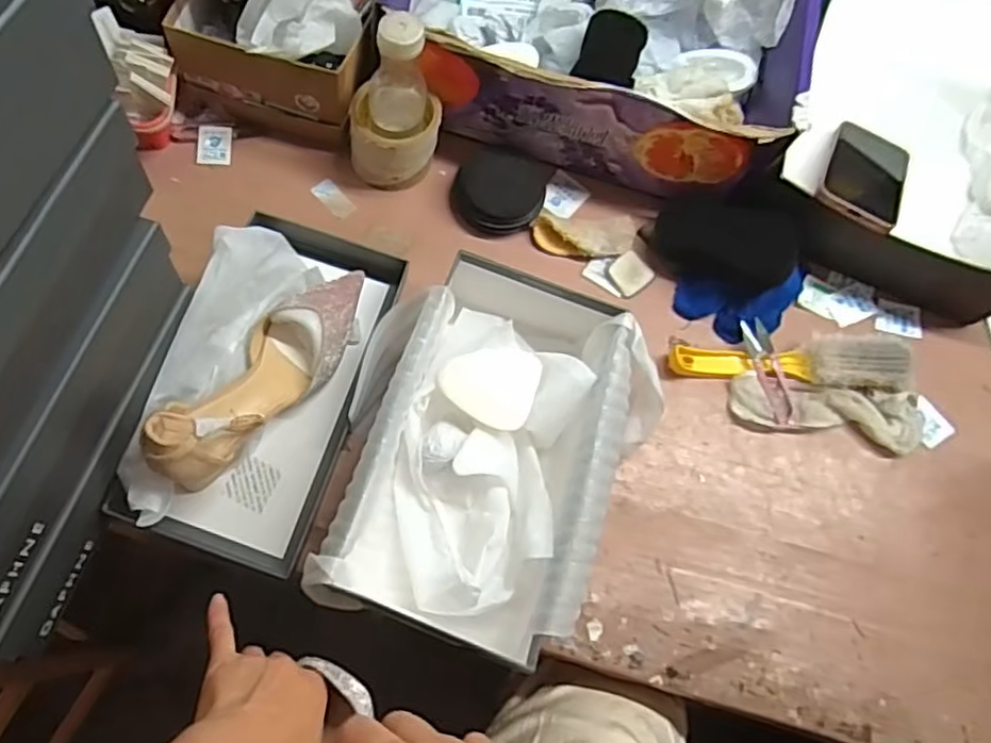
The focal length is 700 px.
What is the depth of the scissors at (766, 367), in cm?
66.9
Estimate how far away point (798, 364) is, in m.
0.651
